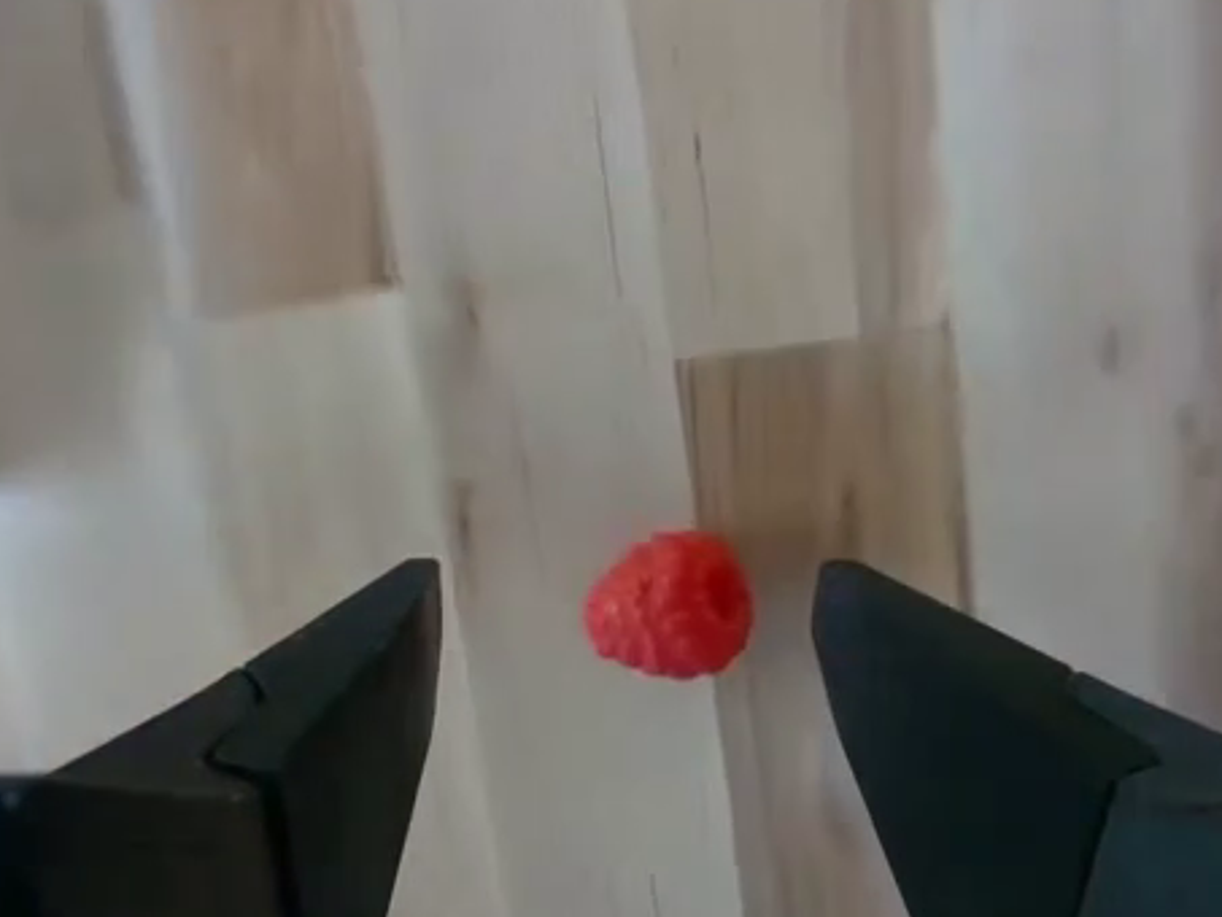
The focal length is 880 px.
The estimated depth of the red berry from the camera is 13 centimetres.
